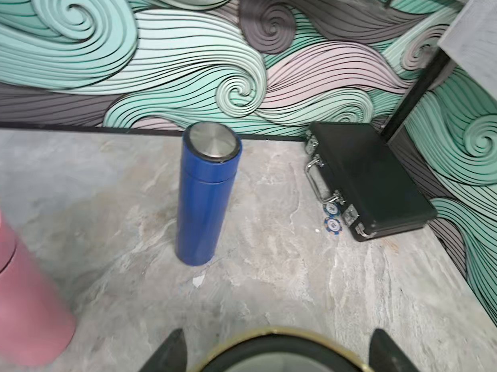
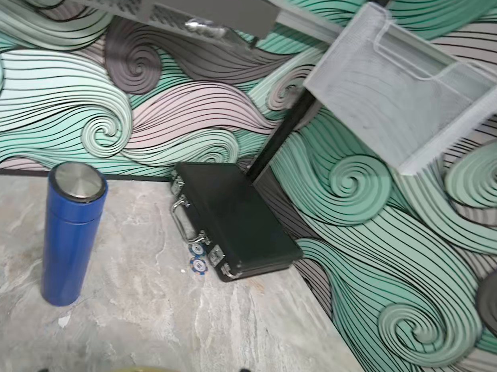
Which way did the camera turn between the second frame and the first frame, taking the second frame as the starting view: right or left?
Left.
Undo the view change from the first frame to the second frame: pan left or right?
Left.
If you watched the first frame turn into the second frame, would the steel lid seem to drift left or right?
Left.
